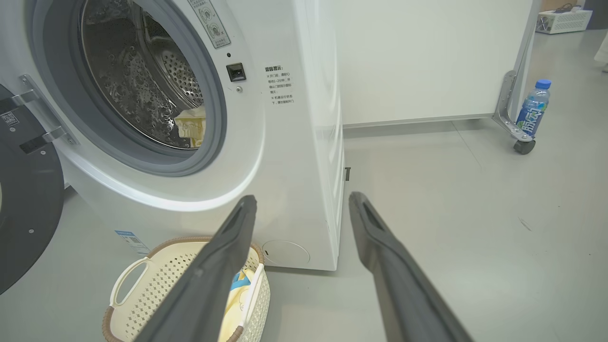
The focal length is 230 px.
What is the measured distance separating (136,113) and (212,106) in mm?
291

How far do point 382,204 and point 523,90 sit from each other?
0.668 m

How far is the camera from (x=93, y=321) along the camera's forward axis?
53.9cm

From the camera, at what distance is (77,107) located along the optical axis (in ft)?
1.342

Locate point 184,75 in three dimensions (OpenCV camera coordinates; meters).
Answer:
(-0.330, -0.253, 0.631)

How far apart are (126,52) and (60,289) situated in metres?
0.692

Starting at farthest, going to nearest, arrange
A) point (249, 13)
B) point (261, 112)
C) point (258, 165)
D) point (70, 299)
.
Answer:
point (70, 299), point (258, 165), point (261, 112), point (249, 13)

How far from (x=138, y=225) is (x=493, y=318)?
79.8cm

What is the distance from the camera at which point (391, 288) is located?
0.065m

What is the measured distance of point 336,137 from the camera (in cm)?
55.6

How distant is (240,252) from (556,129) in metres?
1.258

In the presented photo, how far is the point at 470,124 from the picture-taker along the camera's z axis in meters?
0.970

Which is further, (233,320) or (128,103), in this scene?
(128,103)

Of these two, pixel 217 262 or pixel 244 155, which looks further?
pixel 244 155

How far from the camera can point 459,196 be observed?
0.685 metres

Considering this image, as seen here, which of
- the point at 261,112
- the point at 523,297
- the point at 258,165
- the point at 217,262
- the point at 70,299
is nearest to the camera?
the point at 217,262

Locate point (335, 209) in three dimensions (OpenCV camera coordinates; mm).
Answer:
(67, 90, 513)

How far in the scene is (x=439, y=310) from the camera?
0.057 meters

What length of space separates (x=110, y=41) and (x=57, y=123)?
0.193 metres

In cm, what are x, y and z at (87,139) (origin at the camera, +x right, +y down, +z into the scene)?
(-42.3, -5.6, 43.9)

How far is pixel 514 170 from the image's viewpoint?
2.386 ft

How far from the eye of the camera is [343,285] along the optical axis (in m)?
0.529
